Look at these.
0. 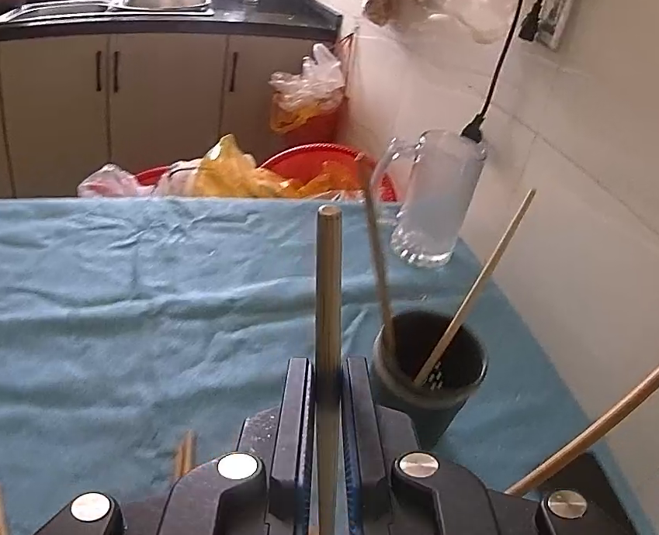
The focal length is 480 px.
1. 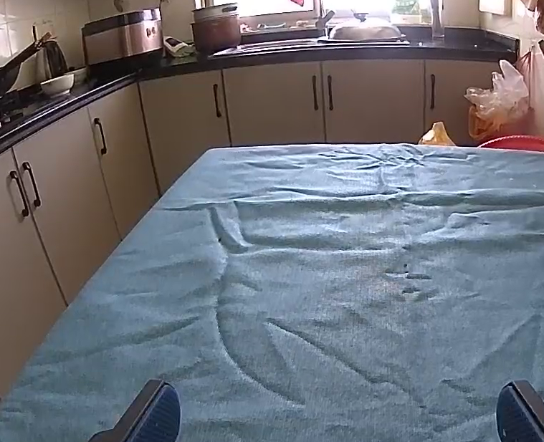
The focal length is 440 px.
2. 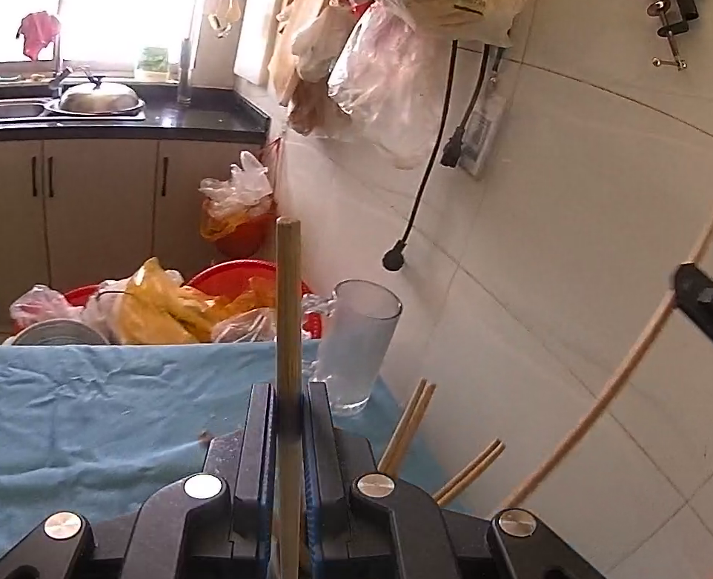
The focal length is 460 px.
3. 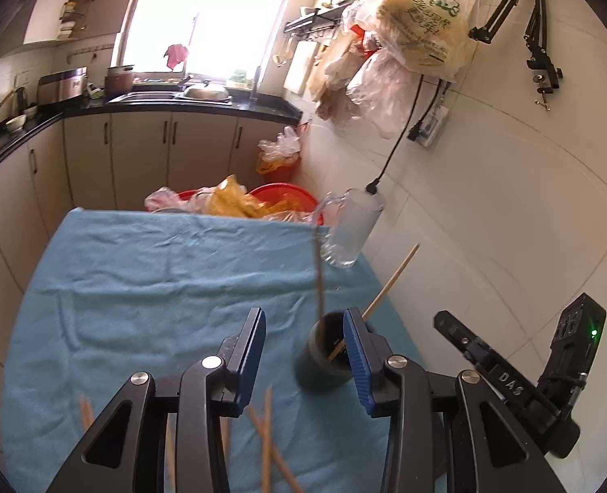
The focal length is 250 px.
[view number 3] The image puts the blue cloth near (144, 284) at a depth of 13in.
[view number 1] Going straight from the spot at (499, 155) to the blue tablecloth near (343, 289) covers 16in.
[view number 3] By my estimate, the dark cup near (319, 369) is 10in from the camera.
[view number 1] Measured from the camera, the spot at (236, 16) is 73in away.
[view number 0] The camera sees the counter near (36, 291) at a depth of 16in.
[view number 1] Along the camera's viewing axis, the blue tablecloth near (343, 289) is 14in out.
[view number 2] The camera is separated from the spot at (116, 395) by 18in.
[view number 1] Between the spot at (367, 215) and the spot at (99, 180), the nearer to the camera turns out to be the spot at (367, 215).
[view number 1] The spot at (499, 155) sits 24in from the camera.
